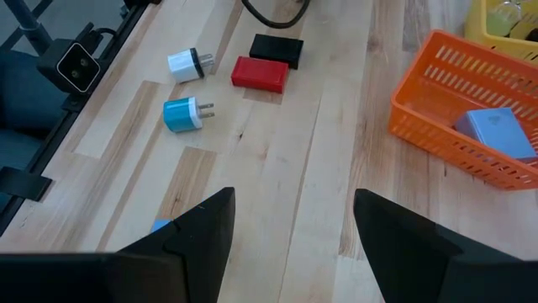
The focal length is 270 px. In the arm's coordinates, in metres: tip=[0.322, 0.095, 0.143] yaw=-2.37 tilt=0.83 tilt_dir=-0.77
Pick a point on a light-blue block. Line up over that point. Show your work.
Light-blue block: at (490, 124)
Spot straight below the gripper: (286, 252)
Offset right in the picture ≈ 0.199 m
Offset up in the picture ≈ 0.112 m
Picture right, in the arm's axes = (cos(yaw), sin(yaw)) = (cos(-2.37), sin(-2.37)) = (-0.717, -0.697)
Picture up, in the arm's axes = (-sin(yaw), cos(yaw)) = (0.697, -0.717)
Move = offset right × picture right + offset up × picture up = 0.199 × (-0.717, -0.697) + 0.112 × (0.697, -0.717) = (-0.065, -0.219) m
Target = tip + move = (0.322, 0.095) + (-0.065, -0.219) = (0.257, -0.124) m
Distance to move = √((-0.065)² + (-0.219)²) = 0.228 m
Already lined up (within 0.02 m)? 0.228 ≥ 0.02, so no
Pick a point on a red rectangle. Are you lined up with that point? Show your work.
Red rectangle: at (258, 74)
Spot straight below the gripper: (286, 252)
Offset right in the picture ≈ -0.029 m
Offset up in the picture ≈ 0.193 m
Picture right, in the arm's axes = (cos(yaw), sin(yaw)) = (cos(-2.37), sin(-2.37)) = (-0.717, -0.697)
Picture up, in the arm's axes = (-sin(yaw), cos(yaw)) = (0.697, -0.717)
Move = offset right × picture right + offset up × picture up = -0.029 × (-0.717, -0.697) + 0.193 × (0.697, -0.717) = (0.155, -0.118) m
Target = tip + move = (0.322, 0.095) + (0.155, -0.118) = (0.477, -0.023) m
Distance to move = √(0.155² + (-0.118)²) = 0.195 m
Lined up (within 0.02 m)? 0.195 ≥ 0.02, so no
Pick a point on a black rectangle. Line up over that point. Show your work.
Black rectangle: at (275, 49)
Spot straight below the gripper: (286, 252)
Offset right in the picture ≈ -0.009 m
Offset up in the picture ≈ 0.233 m
Picture right, in the arm's axes = (cos(yaw), sin(yaw)) = (cos(-2.37), sin(-2.37)) = (-0.717, -0.697)
Picture up, in the arm's axes = (-sin(yaw), cos(yaw)) = (0.697, -0.717)
Move = offset right × picture right + offset up × picture up = -0.009 × (-0.717, -0.697) + 0.233 × (0.697, -0.717) = (0.169, -0.161) m
Target = tip + move = (0.322, 0.095) + (0.169, -0.161) = (0.491, -0.066) m
Distance to move = √(0.169² + (-0.161)²) = 0.233 m
Already lined up (within 0.02 m)? 0.233 ≥ 0.02, so no
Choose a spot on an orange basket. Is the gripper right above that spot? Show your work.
Orange basket: at (462, 78)
Spot straight below the gripper: (286, 252)
Offset right in the picture ≈ 0.198 m
Offset up in the picture ≈ 0.176 m
Picture right, in the arm's axes = (cos(yaw), sin(yaw)) = (cos(-2.37), sin(-2.37)) = (-0.717, -0.697)
Picture up, in the arm's axes = (-sin(yaw), cos(yaw)) = (0.697, -0.717)
Move = offset right × picture right + offset up × picture up = 0.198 × (-0.717, -0.697) + 0.176 × (0.697, -0.717) = (-0.019, -0.264) m
Target = tip + move = (0.322, 0.095) + (-0.019, -0.264) = (0.303, -0.169) m
Distance to move = √((-0.019)² + (-0.264)²) = 0.265 m
Lined up (within 0.02 m)? 0.265 ≥ 0.02, so no
